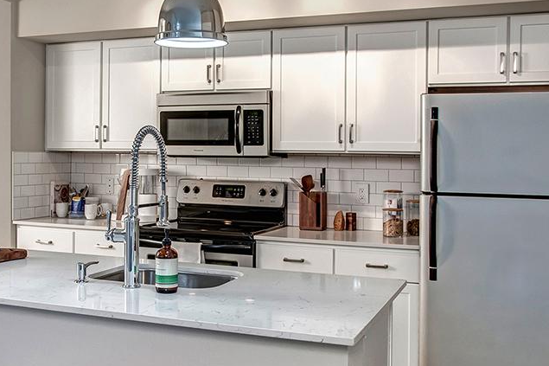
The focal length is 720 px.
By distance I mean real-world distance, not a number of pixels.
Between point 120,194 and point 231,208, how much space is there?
74 centimetres

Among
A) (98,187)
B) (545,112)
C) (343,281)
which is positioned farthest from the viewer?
(98,187)

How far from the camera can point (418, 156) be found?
4.38 metres

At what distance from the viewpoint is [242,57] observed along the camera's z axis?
453 centimetres

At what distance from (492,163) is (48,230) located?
2859 millimetres

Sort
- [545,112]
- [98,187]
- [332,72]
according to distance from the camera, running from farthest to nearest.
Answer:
[98,187] > [332,72] > [545,112]

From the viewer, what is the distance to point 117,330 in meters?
2.21

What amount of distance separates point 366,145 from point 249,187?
905 mm

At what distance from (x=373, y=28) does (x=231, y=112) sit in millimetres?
974

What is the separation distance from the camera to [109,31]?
4.67 meters

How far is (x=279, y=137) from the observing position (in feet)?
14.6

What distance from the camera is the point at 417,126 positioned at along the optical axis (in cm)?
415

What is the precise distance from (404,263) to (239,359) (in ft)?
6.66

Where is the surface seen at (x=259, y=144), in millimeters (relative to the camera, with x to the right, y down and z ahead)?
(-93, -233, 4441)

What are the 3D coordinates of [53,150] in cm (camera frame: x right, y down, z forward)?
(-158, -23, 510)

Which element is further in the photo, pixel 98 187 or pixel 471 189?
pixel 98 187

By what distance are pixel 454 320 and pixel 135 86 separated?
255cm

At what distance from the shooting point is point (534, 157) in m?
3.54

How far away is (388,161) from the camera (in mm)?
4528

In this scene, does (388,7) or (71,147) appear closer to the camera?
(388,7)

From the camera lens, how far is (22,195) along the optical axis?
4.89 meters

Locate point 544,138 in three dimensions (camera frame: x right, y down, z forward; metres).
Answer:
(1.27, -0.21, 3.53)

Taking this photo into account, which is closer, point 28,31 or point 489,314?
point 489,314
